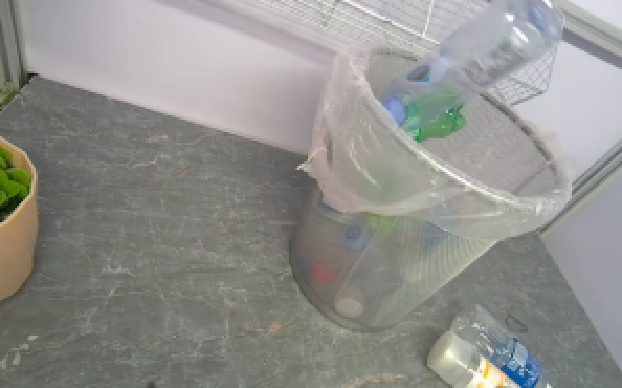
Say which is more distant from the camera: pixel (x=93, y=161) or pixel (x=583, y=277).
pixel (x=583, y=277)

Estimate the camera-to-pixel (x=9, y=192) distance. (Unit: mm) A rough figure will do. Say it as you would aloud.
three hundred thirty-three millimetres

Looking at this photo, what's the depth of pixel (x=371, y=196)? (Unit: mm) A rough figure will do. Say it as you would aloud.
three hundred forty-nine millimetres

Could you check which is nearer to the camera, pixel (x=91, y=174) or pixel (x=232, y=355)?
pixel (x=232, y=355)

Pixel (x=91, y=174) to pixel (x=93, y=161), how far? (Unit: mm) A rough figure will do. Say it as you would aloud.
twenty-six millimetres

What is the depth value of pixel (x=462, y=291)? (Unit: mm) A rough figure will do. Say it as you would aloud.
six hundred forty-one millimetres

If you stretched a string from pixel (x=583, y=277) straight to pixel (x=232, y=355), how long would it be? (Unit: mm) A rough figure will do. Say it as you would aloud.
eight hundred sixty-three millimetres

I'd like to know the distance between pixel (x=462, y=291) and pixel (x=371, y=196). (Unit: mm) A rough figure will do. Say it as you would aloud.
three hundred ninety-eight millimetres

